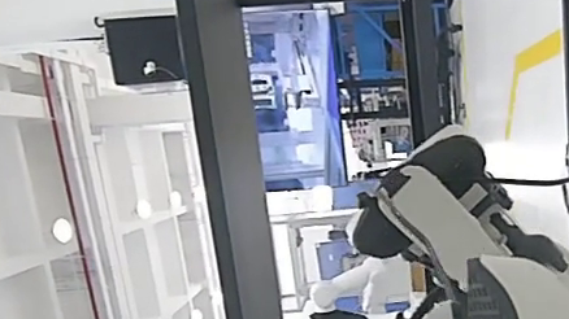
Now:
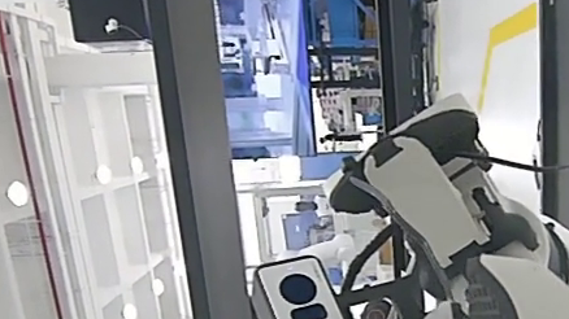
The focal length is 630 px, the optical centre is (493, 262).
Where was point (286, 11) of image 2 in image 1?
[315, 46]
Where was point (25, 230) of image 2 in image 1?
[70, 265]
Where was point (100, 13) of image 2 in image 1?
[138, 57]
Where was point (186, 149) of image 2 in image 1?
[221, 184]
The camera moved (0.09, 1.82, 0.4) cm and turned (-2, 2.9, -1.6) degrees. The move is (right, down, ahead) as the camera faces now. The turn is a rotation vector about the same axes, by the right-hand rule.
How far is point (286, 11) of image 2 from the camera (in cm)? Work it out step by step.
Same point in image 1: (315, 46)
Lens distortion: too large to triangulate
Depth ≈ 403.8 cm
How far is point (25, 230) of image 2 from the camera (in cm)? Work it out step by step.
Same point in image 1: (70, 265)
Lens distortion: too large to triangulate
Depth ≈ 419.3 cm
